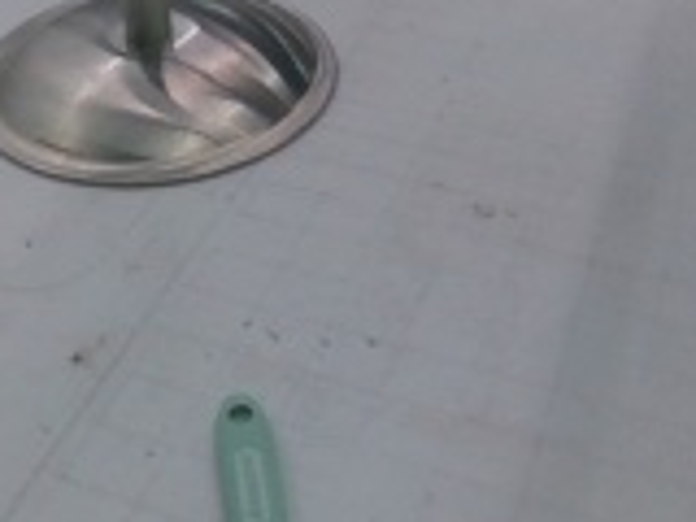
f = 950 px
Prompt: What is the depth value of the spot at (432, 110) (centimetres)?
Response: ~37.8 cm.

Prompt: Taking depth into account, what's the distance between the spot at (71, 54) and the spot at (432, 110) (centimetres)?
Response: ~15.1 cm.

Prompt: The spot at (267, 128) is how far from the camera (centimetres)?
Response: ~36.4 cm.

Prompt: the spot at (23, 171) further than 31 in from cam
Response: Nope.

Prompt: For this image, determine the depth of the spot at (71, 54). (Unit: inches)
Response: ~15.7 in.

